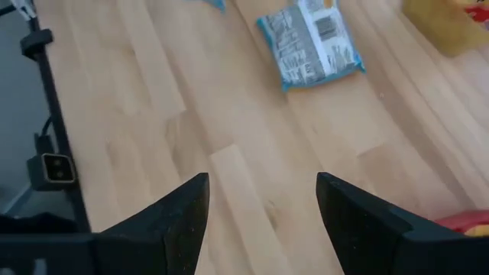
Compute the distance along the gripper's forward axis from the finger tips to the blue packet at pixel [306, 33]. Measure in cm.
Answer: 26.0 cm
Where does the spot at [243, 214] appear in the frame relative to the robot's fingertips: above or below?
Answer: below
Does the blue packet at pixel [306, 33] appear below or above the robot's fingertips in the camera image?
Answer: above
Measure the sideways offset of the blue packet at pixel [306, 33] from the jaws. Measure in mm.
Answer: 75 mm right
